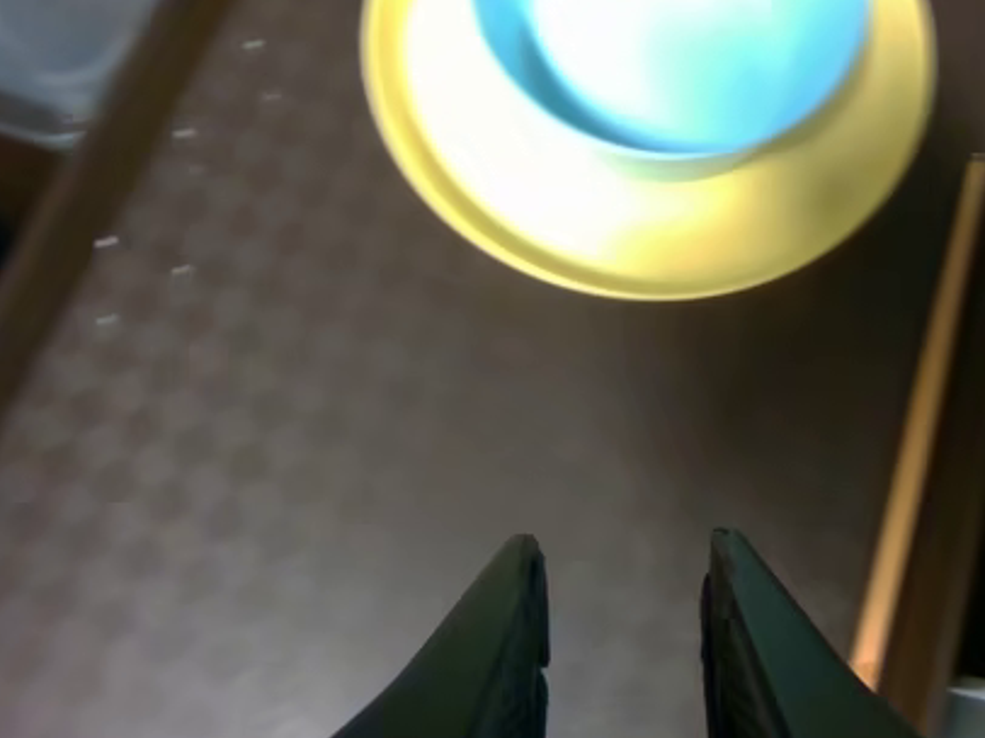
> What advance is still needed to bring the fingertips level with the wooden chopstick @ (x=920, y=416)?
14.4 cm.
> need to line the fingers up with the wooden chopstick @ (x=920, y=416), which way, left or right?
Right.
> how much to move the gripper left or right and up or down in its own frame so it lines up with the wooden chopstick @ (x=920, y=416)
9.9 cm right; 6.3 cm down.
